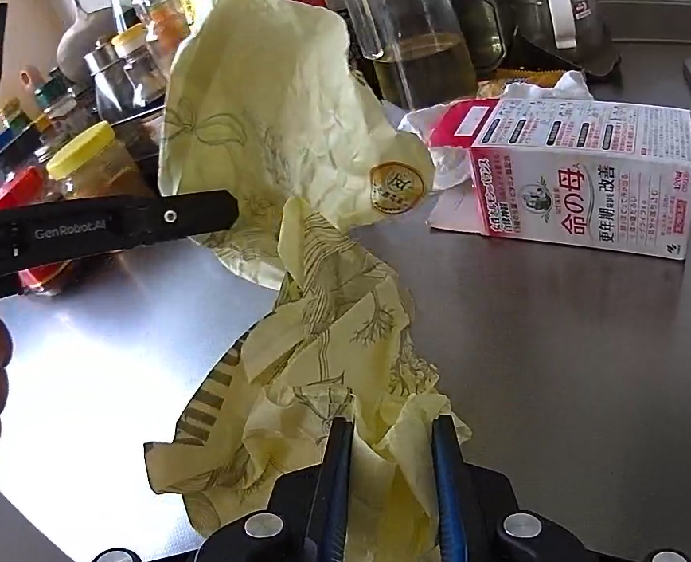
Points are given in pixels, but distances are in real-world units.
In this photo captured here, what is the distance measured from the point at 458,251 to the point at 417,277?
28 millimetres

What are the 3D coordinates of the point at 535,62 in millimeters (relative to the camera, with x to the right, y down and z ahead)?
(167, -200, 388)

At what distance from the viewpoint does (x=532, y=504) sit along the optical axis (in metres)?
0.154

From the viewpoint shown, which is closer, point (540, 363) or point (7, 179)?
point (540, 363)

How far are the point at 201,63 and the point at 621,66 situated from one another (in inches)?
15.44

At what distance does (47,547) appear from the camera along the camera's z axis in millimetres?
211

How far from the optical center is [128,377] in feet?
0.950

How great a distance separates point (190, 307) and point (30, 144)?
11.88 inches

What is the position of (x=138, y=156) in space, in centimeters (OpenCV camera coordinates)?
(-20.0, -12.1, 43.4)

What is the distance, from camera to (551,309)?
0.214 meters

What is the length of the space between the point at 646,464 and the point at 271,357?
0.138m

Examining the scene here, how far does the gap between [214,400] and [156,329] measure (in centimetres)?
19.0

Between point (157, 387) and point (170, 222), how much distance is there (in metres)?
0.137

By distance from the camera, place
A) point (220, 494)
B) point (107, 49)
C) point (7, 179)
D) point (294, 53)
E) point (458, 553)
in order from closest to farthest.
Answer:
point (458, 553), point (220, 494), point (294, 53), point (107, 49), point (7, 179)

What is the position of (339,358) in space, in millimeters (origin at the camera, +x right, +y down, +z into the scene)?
(-2, 20, 128)

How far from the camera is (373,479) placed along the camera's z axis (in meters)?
0.110

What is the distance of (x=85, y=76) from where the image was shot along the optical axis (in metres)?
0.496

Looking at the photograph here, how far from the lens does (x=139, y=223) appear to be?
0.159 meters

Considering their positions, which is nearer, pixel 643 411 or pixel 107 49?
pixel 643 411

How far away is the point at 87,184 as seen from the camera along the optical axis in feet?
1.250

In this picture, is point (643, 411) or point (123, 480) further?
point (123, 480)

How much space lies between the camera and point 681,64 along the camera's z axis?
353 mm

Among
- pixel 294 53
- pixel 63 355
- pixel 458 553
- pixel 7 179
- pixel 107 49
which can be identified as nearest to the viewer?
pixel 458 553
